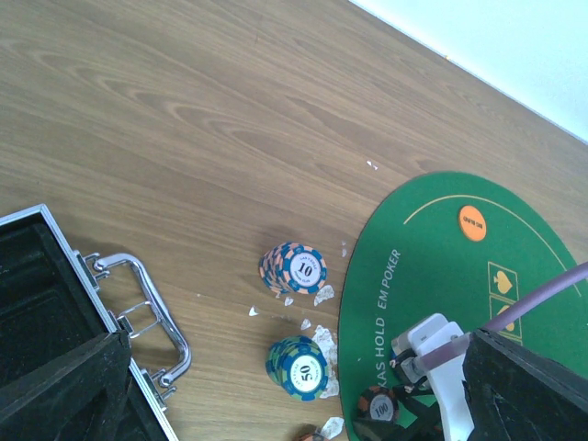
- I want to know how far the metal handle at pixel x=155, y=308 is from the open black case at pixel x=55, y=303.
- Straight line: 6.6 centimetres.
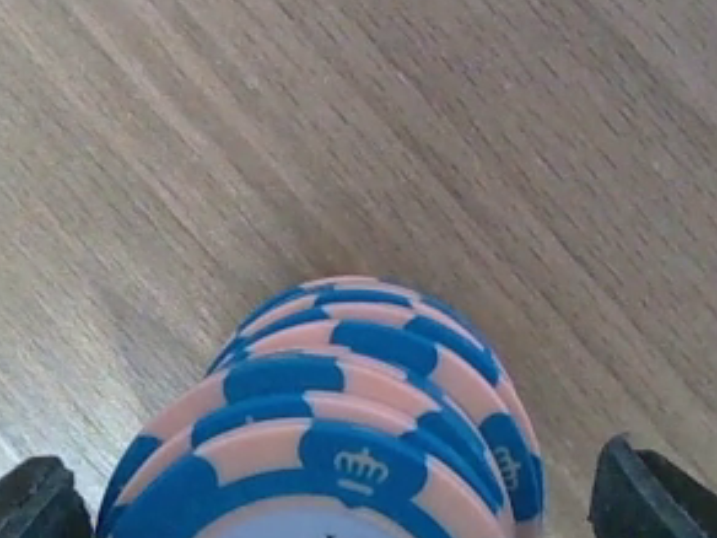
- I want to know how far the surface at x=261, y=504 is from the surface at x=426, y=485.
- Straight line: 1.4 centimetres.
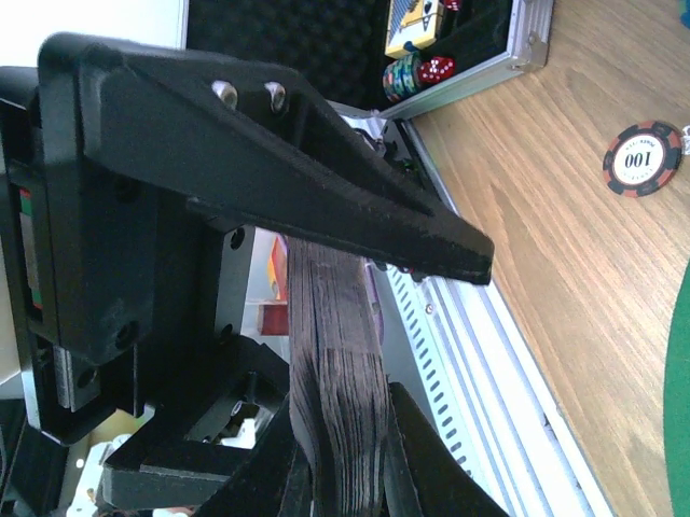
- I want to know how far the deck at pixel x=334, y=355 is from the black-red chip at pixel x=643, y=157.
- Straight line: 22.7 centimetres.
